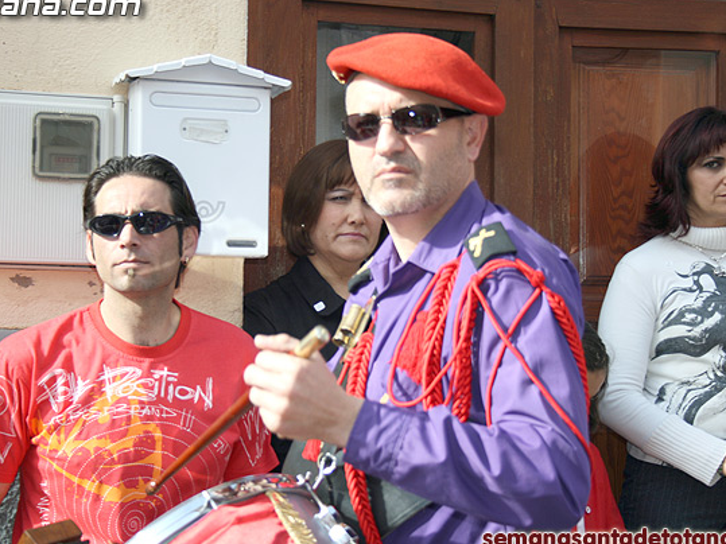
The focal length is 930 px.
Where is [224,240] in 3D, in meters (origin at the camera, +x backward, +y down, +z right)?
(-3.14, -0.11, -0.47)

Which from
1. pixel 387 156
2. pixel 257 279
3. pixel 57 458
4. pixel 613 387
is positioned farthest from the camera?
pixel 257 279

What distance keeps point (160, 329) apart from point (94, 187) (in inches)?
18.2

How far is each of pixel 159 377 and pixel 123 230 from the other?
0.40 metres

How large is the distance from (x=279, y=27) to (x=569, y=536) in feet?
7.79

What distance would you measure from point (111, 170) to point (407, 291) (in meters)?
1.25

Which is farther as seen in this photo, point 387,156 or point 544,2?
point 544,2

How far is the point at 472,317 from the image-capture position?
4.94 feet

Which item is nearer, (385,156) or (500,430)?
(500,430)

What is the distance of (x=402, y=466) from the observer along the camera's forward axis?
137cm

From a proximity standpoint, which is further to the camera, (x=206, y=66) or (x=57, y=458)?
(x=206, y=66)

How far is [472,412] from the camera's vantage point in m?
1.50

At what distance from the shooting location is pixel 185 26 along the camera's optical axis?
11.2 ft

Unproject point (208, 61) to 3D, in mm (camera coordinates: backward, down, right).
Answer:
(-3016, -680, -500)

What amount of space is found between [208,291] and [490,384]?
6.81 feet

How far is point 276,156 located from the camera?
3.62 metres

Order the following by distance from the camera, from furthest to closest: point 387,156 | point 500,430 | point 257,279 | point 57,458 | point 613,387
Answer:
point 257,279 → point 613,387 → point 57,458 → point 387,156 → point 500,430

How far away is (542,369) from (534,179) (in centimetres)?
248

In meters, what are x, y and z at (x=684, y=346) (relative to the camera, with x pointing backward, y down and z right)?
(-3.03, 0.24, 1.05)

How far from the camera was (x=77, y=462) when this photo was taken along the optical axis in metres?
2.32

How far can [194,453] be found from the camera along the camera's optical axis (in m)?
1.63

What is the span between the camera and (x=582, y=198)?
3878 millimetres

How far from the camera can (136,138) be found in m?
3.04
